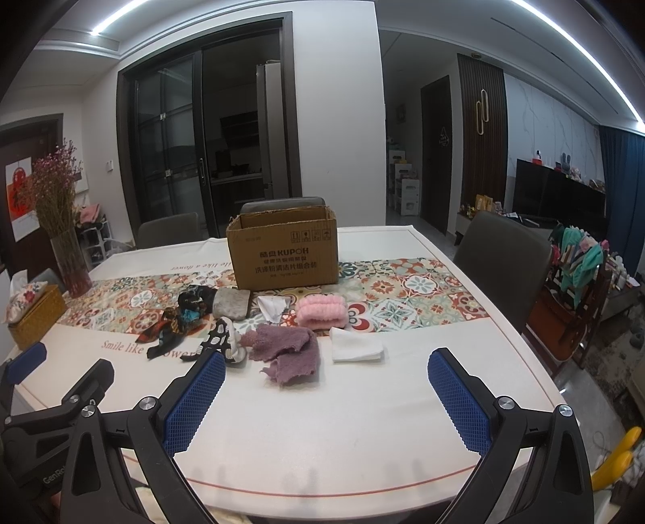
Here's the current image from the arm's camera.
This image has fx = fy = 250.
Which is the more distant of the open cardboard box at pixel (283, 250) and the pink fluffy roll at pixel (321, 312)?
Probably the open cardboard box.
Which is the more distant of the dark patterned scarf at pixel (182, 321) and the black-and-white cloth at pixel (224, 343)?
Probably the dark patterned scarf.
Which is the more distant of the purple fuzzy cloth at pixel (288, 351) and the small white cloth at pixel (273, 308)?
Probably the small white cloth.
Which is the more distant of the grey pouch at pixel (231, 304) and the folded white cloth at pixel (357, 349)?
Probably the grey pouch.
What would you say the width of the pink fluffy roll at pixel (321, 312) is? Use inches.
2.4 in wide.
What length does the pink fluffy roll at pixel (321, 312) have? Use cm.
That's around 8.9 cm.
